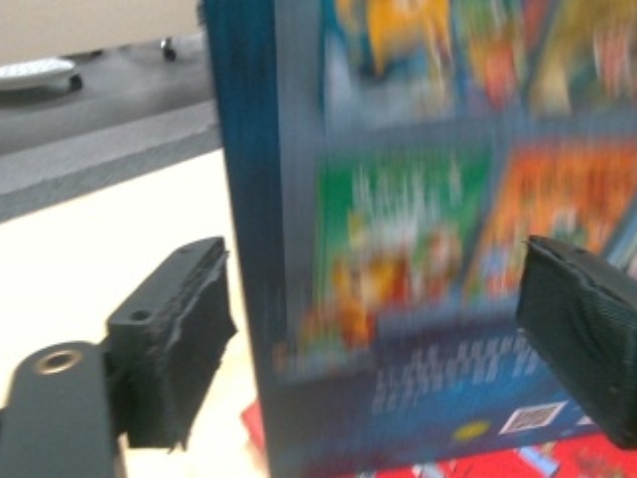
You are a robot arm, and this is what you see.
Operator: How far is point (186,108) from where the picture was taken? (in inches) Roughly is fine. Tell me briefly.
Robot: The camera sees point (186,108) at a depth of 67 in.
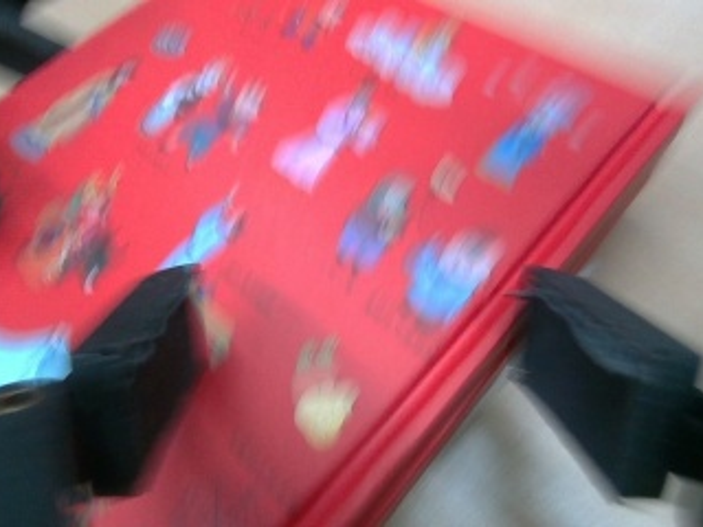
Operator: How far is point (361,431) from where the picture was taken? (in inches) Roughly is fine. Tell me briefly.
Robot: The camera sees point (361,431) at a depth of 4 in.
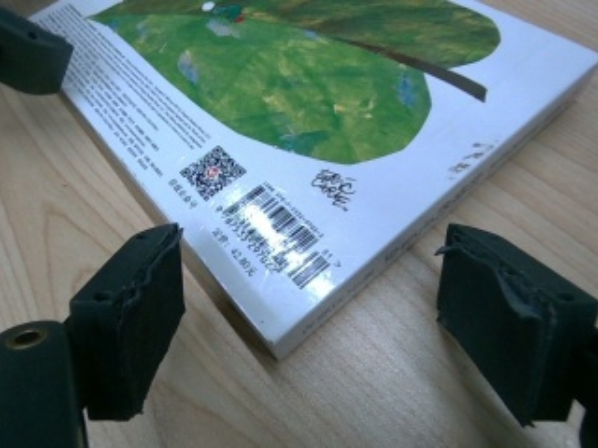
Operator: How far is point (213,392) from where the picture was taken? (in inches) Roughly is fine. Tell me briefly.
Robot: The camera sees point (213,392) at a depth of 4 in.
